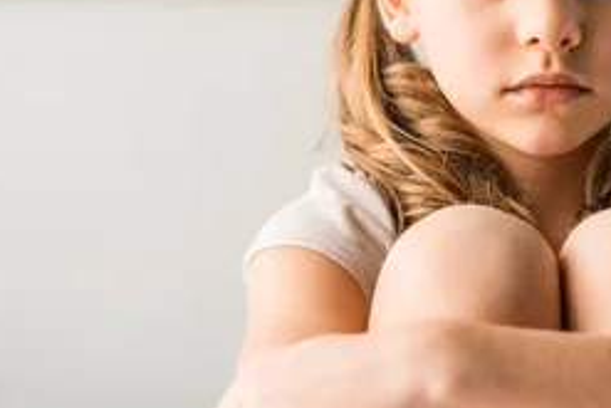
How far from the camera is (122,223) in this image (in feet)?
12.6

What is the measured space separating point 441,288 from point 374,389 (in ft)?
0.35

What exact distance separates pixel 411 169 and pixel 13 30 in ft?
7.55

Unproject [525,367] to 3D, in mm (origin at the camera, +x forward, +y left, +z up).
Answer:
(1313, -137, -102)

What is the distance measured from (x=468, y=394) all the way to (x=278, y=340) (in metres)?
0.23

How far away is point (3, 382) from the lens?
12.6 feet

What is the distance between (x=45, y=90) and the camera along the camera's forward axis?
3831 mm

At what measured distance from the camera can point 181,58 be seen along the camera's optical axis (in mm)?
3830

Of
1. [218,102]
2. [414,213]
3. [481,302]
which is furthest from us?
[218,102]

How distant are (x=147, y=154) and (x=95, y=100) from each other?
0.14 meters

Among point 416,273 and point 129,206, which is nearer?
point 416,273

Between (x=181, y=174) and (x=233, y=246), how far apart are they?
0.53ft

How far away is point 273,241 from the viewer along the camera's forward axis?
5.17 feet

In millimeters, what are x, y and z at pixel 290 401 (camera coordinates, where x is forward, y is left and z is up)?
(1358, 10, -127)

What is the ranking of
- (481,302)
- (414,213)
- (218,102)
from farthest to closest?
(218,102) > (414,213) > (481,302)

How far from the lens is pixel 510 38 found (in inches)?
59.0

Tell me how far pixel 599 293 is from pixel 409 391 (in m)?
0.18

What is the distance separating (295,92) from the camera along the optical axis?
150 inches

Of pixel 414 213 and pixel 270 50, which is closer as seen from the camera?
pixel 414 213

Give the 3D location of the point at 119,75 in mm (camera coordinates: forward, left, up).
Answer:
(3829, 337, 234)

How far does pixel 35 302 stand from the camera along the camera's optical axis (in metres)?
3.84

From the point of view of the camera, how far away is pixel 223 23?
3830 millimetres

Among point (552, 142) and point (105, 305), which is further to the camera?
point (105, 305)
